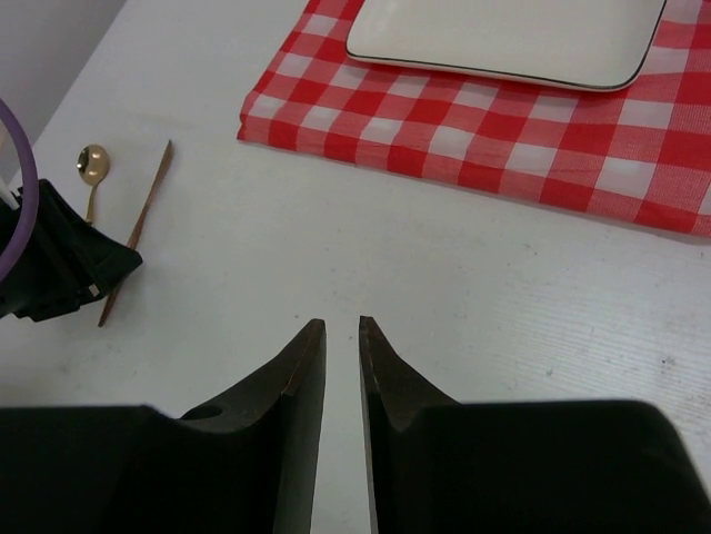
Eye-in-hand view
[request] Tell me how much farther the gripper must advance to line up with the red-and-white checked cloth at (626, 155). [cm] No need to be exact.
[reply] 18 centimetres
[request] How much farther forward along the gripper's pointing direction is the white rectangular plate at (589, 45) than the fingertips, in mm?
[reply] 283 millimetres
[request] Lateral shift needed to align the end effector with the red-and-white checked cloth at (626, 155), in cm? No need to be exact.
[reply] 20 centimetres to the right
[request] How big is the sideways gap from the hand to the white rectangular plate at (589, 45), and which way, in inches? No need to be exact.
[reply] 8 inches to the right
